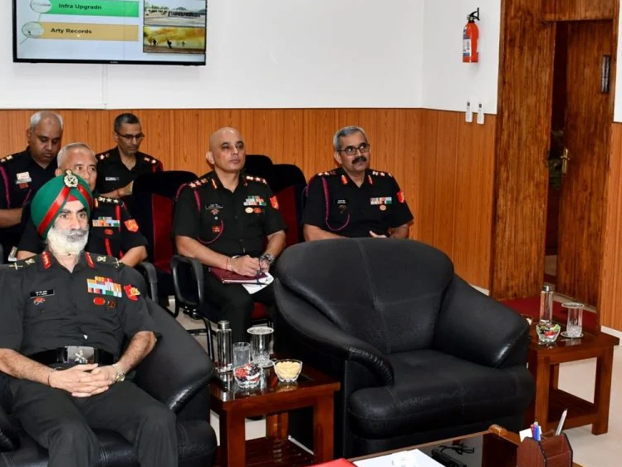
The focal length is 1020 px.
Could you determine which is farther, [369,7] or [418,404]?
[369,7]

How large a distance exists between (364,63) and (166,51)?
1.59 m

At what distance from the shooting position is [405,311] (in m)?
4.45

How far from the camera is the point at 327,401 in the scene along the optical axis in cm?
389

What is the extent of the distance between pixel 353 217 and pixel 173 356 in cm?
213

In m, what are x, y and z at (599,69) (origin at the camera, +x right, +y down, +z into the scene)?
(1.99, -1.13, 6.90)

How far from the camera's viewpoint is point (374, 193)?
18.5ft

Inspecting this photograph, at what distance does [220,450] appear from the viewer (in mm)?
4002

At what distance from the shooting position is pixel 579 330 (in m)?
4.60

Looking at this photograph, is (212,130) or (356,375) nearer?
(356,375)

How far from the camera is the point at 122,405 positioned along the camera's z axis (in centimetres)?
343

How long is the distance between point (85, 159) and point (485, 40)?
349cm

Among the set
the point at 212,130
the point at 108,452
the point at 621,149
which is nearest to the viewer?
the point at 108,452

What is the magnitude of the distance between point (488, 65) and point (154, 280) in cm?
345

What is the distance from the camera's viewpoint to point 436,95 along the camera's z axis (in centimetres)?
798

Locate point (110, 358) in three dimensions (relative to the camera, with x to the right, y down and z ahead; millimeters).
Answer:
(-703, 444, 3711)

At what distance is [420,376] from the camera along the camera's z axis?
13.1 ft

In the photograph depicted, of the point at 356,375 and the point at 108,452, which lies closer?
the point at 108,452

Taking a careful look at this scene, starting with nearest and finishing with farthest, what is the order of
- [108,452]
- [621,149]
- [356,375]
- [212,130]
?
[108,452] → [356,375] → [621,149] → [212,130]

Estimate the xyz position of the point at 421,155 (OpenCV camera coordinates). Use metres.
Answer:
(0.90, -0.63, 8.23)

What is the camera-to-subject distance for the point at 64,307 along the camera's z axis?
11.9 feet

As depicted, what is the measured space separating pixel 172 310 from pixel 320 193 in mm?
1596

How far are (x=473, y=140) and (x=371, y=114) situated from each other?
2.88ft
